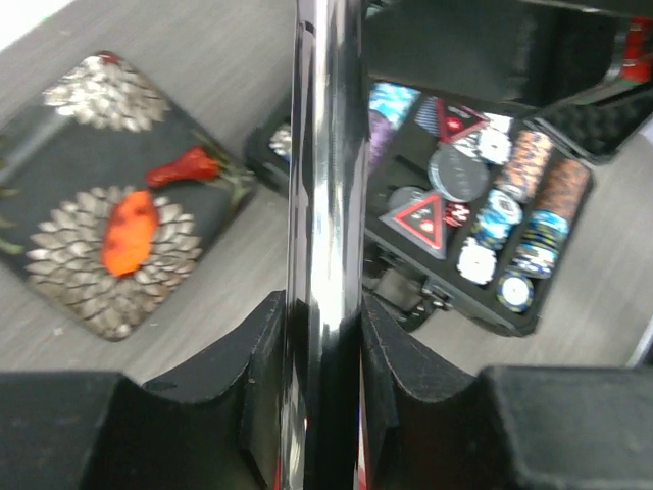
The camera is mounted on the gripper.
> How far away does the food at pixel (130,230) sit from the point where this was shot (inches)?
I'd say 14.6 in.
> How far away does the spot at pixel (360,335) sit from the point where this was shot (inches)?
I'd say 4.6 in.
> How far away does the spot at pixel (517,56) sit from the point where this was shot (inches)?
I'd say 6.4 in.
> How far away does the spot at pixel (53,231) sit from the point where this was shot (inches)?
I'd say 14.6 in.
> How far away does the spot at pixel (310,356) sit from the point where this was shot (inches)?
I'd say 4.5 in.
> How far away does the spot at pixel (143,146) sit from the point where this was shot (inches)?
I'd say 15.8 in.
